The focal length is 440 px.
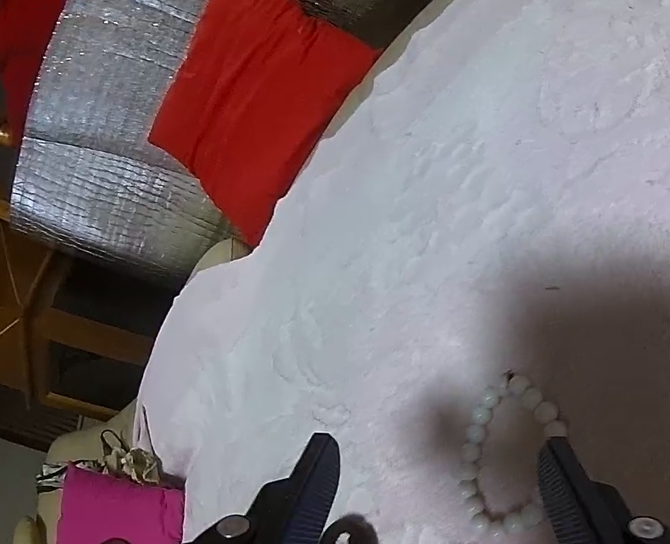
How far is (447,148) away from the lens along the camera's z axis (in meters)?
0.285

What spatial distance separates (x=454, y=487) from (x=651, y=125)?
0.196m

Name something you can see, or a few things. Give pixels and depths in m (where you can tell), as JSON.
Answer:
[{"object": "red cushion", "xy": [257, 90], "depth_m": 0.708}, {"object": "white bracelet", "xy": [508, 453]}, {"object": "silver quilted backrest", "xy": [137, 112], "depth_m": 0.860}]

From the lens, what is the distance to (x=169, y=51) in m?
0.782

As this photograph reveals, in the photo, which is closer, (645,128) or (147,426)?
(645,128)

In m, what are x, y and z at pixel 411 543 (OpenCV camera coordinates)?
(0.034, 0.140, 0.191)

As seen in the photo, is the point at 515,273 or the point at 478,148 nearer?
the point at 515,273

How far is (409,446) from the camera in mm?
218

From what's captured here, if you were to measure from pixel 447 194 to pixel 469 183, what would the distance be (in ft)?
0.063

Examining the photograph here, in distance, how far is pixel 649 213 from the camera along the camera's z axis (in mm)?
141

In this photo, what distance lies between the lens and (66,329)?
0.988 metres

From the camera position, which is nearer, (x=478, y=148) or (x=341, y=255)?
(x=478, y=148)

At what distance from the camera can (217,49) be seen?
729 mm

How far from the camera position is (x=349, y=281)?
13.25 inches

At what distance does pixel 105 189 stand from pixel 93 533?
775 millimetres

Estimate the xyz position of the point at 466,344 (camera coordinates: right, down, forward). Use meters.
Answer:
(0.065, 0.036, 0.208)

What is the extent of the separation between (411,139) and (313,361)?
0.637 ft

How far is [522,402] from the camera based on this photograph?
0.168 m
